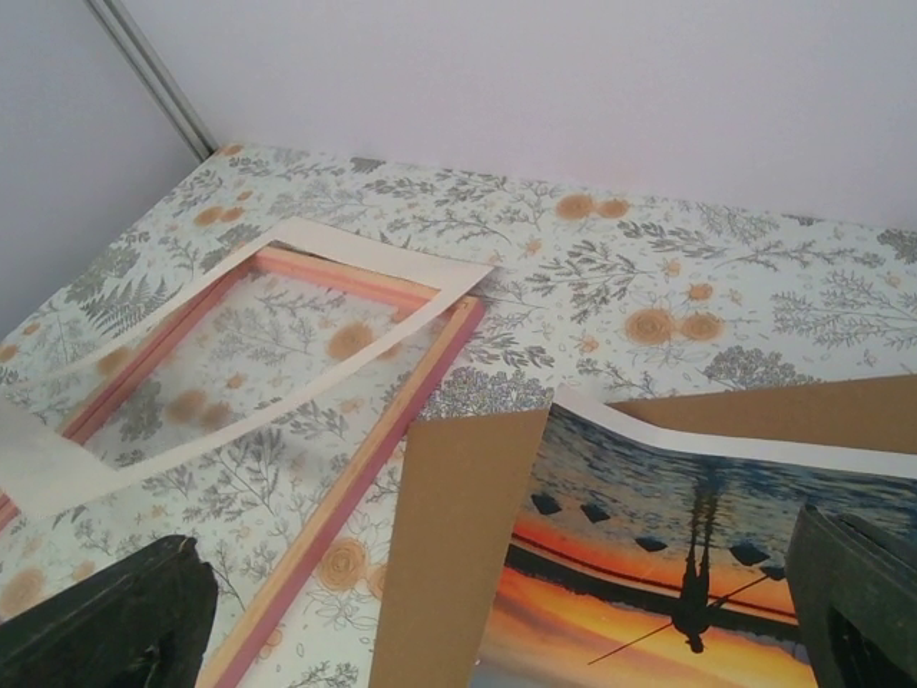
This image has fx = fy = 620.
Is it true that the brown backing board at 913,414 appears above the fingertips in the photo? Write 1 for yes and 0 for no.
1.
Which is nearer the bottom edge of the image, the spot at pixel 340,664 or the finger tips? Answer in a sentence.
The spot at pixel 340,664 is closer to the bottom edge than the finger tips.
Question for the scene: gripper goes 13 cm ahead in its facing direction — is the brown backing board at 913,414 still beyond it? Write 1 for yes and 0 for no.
1
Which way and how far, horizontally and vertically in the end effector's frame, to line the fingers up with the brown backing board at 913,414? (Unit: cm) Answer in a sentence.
Go 27.5 cm right and 14.3 cm down.
